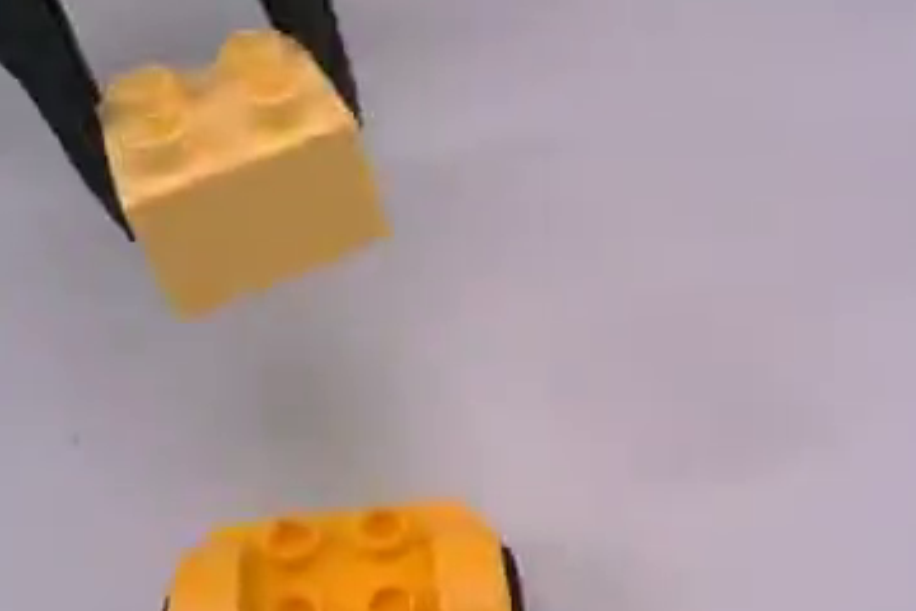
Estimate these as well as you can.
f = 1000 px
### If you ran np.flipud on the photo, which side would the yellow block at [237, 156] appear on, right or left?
left

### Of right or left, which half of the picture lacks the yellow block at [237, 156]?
right

